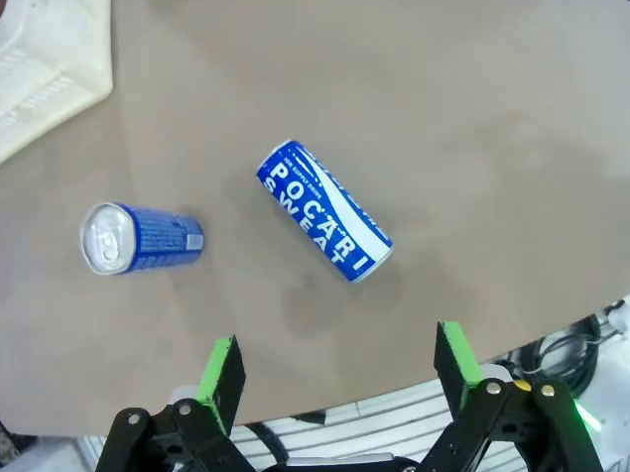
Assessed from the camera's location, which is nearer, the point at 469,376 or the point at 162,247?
the point at 469,376

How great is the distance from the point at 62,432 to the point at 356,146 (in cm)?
54.4

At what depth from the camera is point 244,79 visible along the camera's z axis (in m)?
0.353

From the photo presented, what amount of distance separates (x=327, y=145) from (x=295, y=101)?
0.191ft

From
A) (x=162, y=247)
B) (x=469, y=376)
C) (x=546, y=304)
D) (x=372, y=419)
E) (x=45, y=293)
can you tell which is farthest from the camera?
(x=372, y=419)

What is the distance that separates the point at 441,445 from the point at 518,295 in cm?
31.8

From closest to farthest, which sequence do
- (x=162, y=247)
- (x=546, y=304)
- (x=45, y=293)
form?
(x=162, y=247)
(x=546, y=304)
(x=45, y=293)

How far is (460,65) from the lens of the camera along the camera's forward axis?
34.0 cm

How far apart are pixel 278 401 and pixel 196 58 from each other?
1.264 ft

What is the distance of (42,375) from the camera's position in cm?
36.6

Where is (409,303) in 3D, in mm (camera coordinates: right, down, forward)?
(93, 67, 341)

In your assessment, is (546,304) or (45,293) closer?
(546,304)

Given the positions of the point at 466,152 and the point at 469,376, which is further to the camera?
the point at 466,152

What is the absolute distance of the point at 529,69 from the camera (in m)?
0.335

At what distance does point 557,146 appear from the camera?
333 mm

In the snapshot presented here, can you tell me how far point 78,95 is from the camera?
0.336 meters

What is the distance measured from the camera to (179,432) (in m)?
0.090

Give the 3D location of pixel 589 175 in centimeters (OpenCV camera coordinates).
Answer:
(32.1, -7.3, 33.0)

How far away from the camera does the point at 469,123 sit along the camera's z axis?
0.339m

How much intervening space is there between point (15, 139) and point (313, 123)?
0.396m

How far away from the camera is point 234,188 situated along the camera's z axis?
0.352 metres

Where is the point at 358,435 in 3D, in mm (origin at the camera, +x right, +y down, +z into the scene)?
(65, 299, 478)

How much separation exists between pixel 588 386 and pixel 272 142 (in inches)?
23.27
